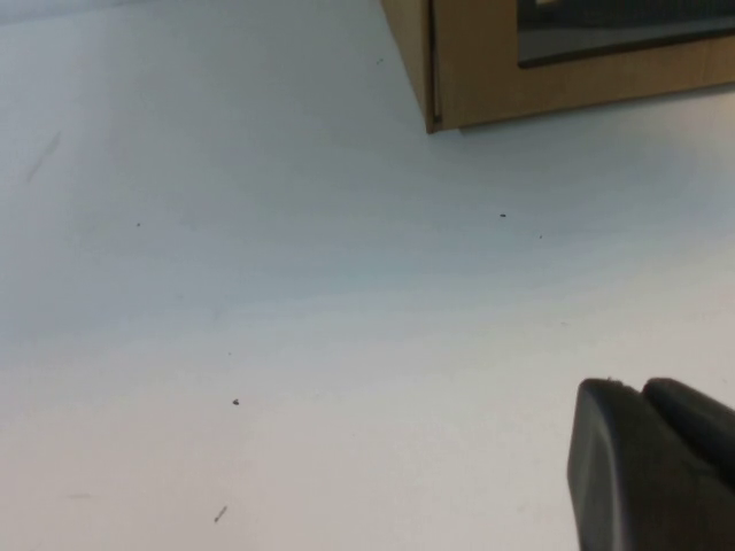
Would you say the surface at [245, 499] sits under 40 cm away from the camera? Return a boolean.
true
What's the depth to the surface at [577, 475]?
about 11.4 cm
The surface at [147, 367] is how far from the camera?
about 33.4 cm
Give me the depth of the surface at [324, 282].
about 36.6 cm
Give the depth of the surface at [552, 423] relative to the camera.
about 28.0 cm
